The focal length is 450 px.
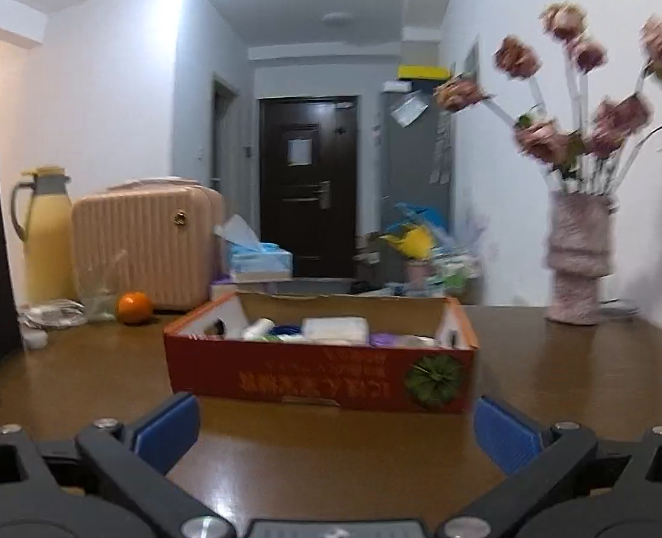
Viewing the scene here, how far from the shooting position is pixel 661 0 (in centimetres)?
58.9

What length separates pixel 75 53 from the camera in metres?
2.843

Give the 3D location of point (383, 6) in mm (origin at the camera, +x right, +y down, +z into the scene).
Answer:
(464, -2402, 3548)

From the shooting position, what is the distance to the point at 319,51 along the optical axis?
4613mm

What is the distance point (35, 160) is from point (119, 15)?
1.328m

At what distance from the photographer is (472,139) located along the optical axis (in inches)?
101.46

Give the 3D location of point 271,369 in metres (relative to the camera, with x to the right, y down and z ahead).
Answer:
(-0.061, 0.103, 0.447)

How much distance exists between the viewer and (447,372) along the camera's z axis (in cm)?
42.0

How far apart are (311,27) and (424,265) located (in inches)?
114.43

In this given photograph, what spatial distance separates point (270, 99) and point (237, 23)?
3.928 feet

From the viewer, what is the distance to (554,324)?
2.440 feet

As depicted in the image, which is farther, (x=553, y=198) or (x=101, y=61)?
(x=101, y=61)

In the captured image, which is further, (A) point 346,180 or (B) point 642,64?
(A) point 346,180

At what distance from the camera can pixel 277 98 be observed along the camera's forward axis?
496.2 centimetres

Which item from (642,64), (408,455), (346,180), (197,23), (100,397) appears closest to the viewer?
(408,455)

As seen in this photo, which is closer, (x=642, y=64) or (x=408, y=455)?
(x=408, y=455)

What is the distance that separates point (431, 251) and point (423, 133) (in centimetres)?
104.3

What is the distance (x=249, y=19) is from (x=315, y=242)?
8.534ft

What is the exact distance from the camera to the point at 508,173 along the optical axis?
188.1 centimetres

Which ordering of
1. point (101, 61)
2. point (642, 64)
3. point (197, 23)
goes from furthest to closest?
point (197, 23) > point (101, 61) > point (642, 64)

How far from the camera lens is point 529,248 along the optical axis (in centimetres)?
160.8

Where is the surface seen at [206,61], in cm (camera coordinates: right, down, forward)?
(-107.2, -179.8, 345.8)

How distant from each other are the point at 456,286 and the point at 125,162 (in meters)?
2.405
